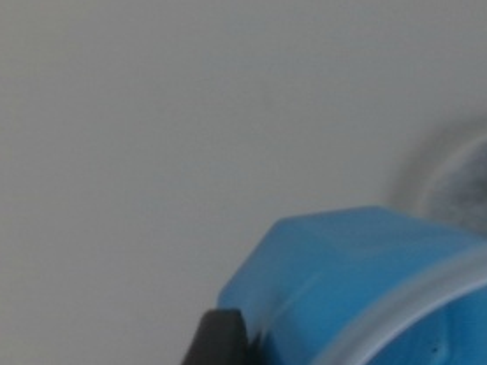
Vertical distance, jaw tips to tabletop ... 0.15 metres
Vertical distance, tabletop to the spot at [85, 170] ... 0.00 metres
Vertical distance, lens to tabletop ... 0.27 metres
